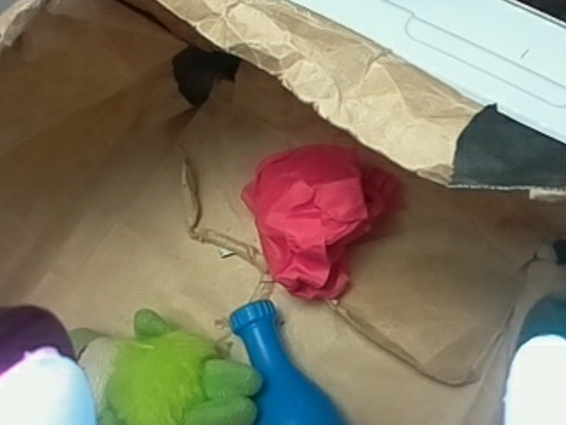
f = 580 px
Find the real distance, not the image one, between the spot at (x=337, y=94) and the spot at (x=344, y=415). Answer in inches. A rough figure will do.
5 in

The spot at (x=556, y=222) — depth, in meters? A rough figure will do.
0.18 m

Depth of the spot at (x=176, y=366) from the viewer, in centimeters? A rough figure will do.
19 cm

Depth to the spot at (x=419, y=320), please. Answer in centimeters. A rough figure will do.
22 cm

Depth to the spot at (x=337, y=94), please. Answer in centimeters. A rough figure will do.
12 cm

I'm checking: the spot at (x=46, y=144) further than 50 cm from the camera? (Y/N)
N

